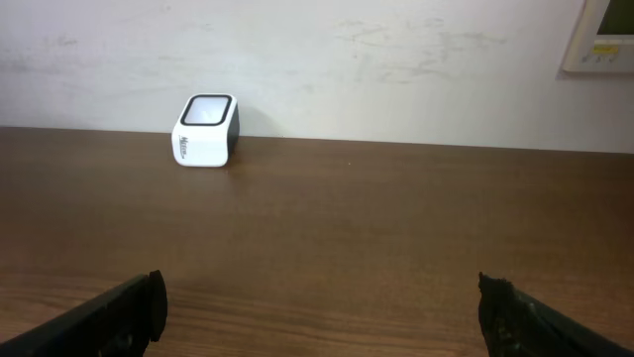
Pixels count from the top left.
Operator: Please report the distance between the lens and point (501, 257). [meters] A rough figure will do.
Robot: 0.35 meters
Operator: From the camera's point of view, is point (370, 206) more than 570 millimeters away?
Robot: No
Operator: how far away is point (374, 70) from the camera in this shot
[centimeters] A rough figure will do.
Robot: 56 centimeters
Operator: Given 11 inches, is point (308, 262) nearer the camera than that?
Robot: No
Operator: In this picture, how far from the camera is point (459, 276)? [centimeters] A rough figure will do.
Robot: 33 centimeters
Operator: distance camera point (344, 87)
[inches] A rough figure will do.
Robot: 23 inches
